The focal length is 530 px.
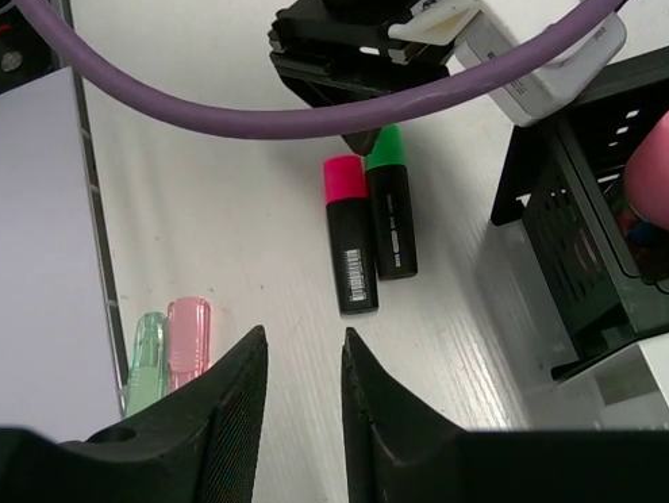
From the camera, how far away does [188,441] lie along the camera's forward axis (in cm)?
7.2

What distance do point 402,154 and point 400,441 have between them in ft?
0.972

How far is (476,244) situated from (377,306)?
0.074 m

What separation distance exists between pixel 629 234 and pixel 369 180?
0.541 feet

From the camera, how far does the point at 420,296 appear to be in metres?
0.329

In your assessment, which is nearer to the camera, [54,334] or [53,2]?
[54,334]

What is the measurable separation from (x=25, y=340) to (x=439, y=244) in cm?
29.5

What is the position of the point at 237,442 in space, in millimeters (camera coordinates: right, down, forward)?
(-18, 36, 98)

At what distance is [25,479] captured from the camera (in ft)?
0.117

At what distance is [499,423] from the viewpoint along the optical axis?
11.63 inches

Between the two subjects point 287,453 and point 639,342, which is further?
point 287,453

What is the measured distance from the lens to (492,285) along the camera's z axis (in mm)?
324

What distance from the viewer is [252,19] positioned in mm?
432

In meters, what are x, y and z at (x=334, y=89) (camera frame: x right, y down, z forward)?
(0.000, -0.081, 0.272)

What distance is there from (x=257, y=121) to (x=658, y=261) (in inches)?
6.99

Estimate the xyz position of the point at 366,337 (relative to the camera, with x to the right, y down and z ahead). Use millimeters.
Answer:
(20, 53, 326)

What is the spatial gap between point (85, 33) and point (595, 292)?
451 millimetres

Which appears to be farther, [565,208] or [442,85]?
[565,208]

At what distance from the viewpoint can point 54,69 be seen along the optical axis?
1.478 ft

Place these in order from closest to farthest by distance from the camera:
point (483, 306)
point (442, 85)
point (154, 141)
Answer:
point (442, 85) < point (483, 306) < point (154, 141)

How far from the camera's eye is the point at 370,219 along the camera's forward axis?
0.344 meters

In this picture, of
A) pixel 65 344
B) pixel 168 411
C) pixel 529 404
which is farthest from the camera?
pixel 65 344

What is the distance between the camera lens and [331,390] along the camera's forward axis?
318 mm
